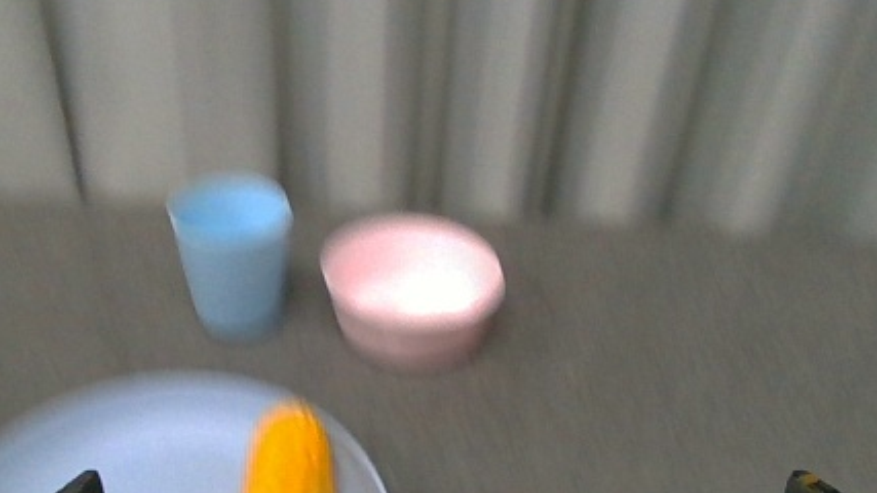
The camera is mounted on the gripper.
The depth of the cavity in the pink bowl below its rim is 45 mm.
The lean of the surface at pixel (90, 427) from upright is 39 deg.
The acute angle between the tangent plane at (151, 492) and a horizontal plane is 2 deg.
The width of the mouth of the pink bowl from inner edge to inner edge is 113 mm.
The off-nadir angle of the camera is 59 deg.
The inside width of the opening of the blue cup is 73 mm.
